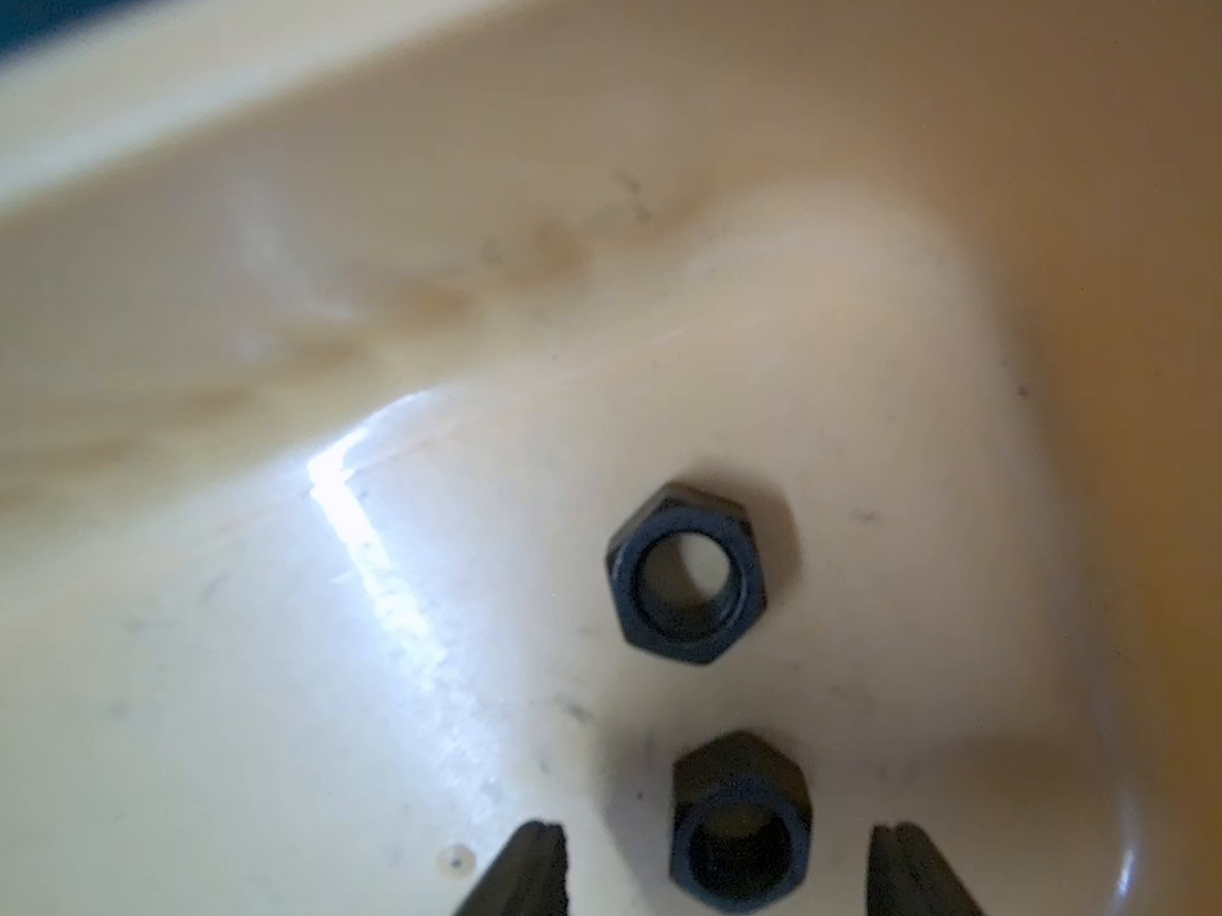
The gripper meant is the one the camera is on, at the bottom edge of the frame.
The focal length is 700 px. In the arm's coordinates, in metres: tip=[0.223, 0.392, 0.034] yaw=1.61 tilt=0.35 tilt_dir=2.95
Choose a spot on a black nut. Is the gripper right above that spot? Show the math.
Black nut: at (737, 829)
Going straight down, the gripper lands at: (690, 837)
Offset right in the picture ≈ 0.007 m
Offset up in the picture ≈ -0.002 m
Picture right, in the arm's axes = (cos(yaw), sin(yaw)) = (cos(1.61), sin(1.61)) = (-0.039, 0.999)
Picture up, in the arm's axes = (-sin(yaw), cos(yaw)) = (-0.999, -0.039)
Move = offset right × picture right + offset up × picture up = 0.007 × (-0.039, 0.999) + (-0.002) × (-0.999, -0.039) = (0.002, 0.007) m
New position = tip + move = (0.223, 0.392) + (0.002, 0.007) = (0.225, 0.399) m
Length of the move = √(0.002² + 0.007²) = 0.007 m
Lined up (within 0.02 m)? 0.007 < 0.02, so yes
